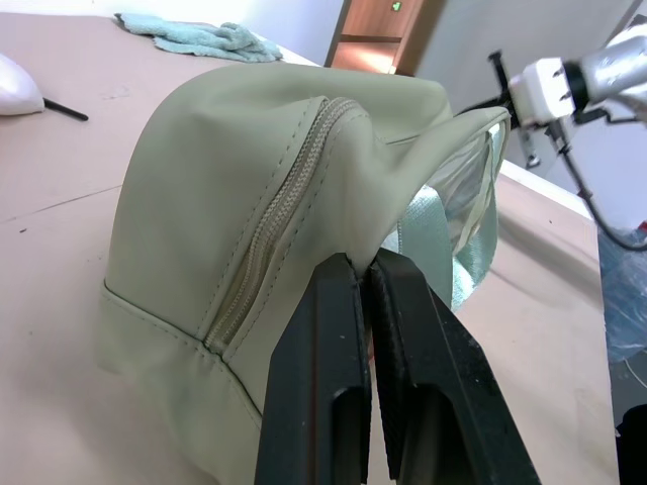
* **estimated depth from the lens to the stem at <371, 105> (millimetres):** not in this picture
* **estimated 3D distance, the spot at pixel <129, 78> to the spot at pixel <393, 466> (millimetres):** 527
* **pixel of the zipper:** <274, 232>
